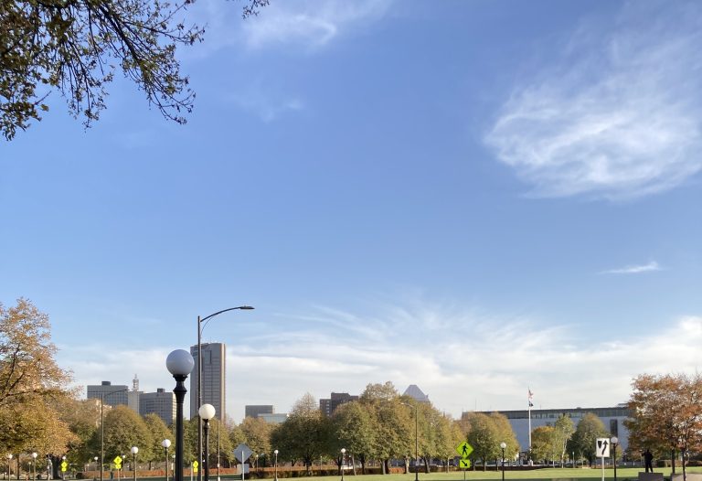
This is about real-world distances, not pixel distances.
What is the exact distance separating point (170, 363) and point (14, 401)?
108ft

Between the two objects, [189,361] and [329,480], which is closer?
[189,361]

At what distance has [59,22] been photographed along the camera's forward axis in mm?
10359

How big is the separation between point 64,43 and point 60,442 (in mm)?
37538

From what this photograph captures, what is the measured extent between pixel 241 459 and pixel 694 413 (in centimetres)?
3373

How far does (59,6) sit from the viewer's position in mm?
10250

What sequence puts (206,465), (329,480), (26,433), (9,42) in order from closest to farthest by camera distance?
(9,42)
(206,465)
(26,433)
(329,480)

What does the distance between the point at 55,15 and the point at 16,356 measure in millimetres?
35930

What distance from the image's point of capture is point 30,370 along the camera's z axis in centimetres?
4112

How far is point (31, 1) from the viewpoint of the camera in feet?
31.4

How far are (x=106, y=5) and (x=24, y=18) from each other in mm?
1099

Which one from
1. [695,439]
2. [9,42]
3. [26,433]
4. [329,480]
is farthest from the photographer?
[329,480]

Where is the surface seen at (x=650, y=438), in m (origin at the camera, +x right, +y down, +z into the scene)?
(20.33, 13.44, 52.19)

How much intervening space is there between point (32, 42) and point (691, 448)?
52950mm

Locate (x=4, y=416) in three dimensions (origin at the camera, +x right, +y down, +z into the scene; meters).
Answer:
(-17.93, 9.09, 39.72)

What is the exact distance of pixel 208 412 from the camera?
20.8 metres

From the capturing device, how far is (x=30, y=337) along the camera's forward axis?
140 ft

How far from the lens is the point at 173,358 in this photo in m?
11.9

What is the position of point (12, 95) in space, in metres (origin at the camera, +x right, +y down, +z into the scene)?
(-4.91, -2.10, 11.15)

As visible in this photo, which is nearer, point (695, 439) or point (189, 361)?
point (189, 361)

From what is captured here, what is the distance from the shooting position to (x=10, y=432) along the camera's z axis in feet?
132

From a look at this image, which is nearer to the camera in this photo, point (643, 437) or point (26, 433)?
point (26, 433)

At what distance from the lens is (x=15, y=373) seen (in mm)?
41281
